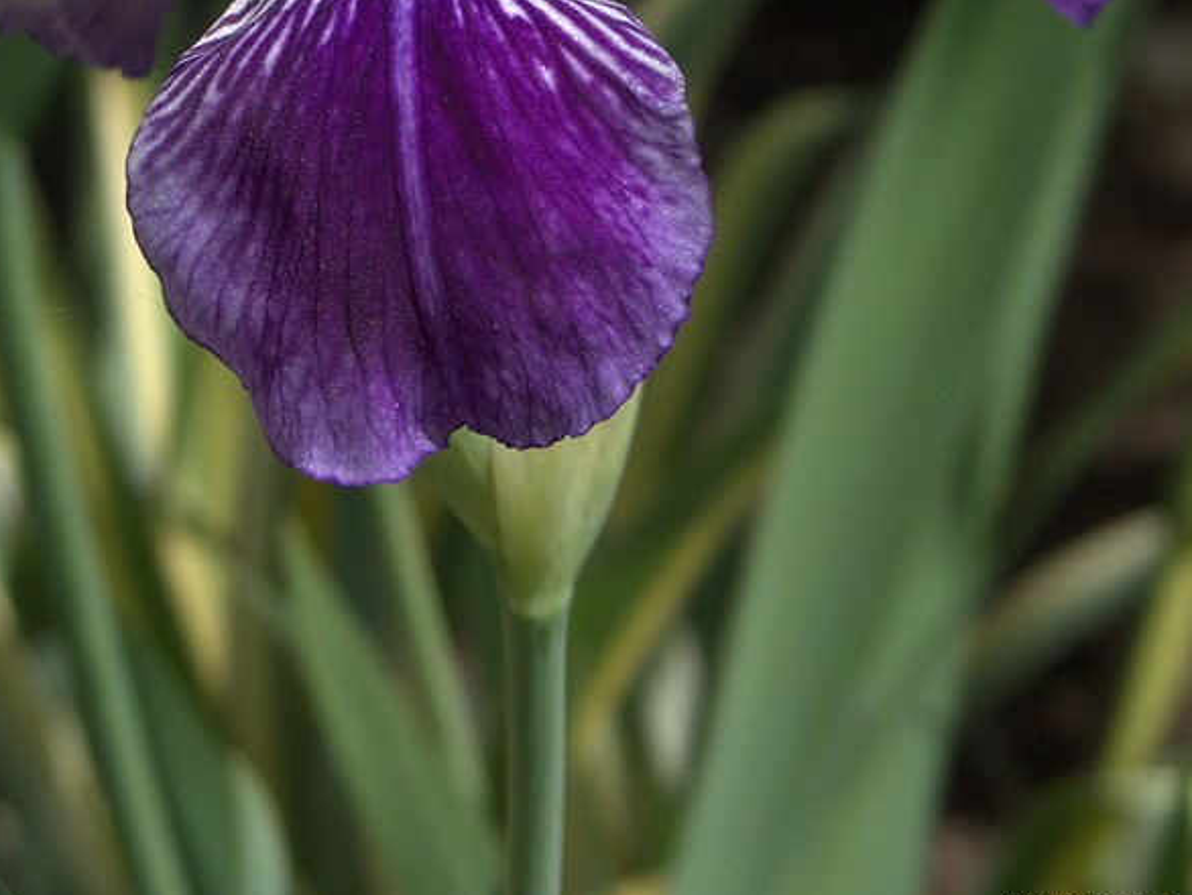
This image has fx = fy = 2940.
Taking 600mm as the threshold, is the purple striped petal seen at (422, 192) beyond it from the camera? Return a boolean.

False

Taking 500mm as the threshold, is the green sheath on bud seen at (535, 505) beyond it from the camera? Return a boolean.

False

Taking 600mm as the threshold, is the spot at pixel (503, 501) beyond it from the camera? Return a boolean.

False

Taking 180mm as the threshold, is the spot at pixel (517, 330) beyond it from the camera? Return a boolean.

True

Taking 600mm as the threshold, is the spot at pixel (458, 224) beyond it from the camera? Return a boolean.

False

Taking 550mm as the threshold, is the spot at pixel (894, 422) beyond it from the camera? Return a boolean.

False

